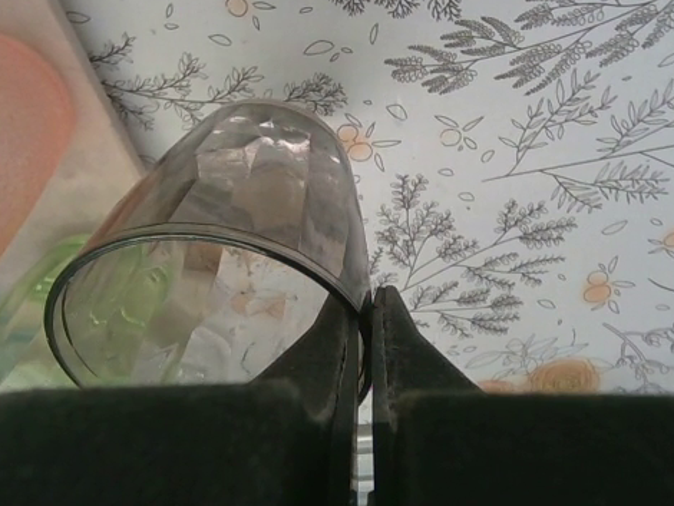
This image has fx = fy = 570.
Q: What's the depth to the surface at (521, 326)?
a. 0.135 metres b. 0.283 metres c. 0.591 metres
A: b.
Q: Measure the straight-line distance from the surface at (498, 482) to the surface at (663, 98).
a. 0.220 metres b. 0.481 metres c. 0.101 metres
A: a.
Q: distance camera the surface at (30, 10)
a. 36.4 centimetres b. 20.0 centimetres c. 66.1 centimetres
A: b.
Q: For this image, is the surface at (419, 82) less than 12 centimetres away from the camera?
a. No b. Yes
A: a.
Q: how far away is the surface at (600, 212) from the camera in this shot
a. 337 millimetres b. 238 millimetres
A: b.
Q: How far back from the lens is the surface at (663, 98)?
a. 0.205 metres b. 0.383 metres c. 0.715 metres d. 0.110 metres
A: a.
